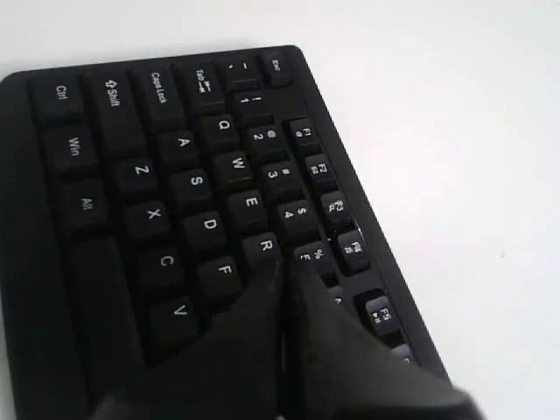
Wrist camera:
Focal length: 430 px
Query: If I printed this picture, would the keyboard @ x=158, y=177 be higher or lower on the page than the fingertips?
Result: In the picture, the keyboard @ x=158, y=177 appears higher than the fingertips.
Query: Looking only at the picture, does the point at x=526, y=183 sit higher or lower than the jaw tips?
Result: The point at x=526, y=183 is higher in the picture.
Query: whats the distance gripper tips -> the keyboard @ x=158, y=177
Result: The fingertips are 8.1 centimeters from the keyboard @ x=158, y=177.
